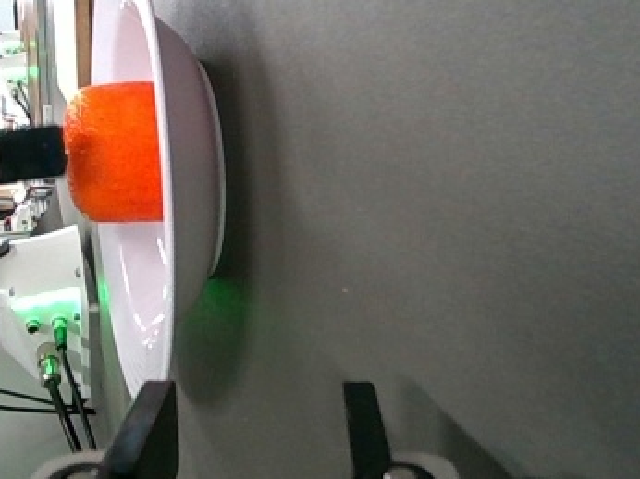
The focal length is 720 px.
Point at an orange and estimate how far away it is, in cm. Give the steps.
Location: (117, 150)
Opposite edges: (106, 83), (118, 223)
Apparent size = sqrt((118 - 106)^2 + (223 - 83)^2) = 141 px
Real size: about 6.0 cm
Distance = focal length * real size / apparent size = 720 * 6.0 / 141 = 30.6 cm
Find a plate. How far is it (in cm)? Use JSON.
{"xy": [174, 213], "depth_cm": 24.0}
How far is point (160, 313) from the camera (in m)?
0.346
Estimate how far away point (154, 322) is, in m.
0.344
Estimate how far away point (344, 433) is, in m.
0.196
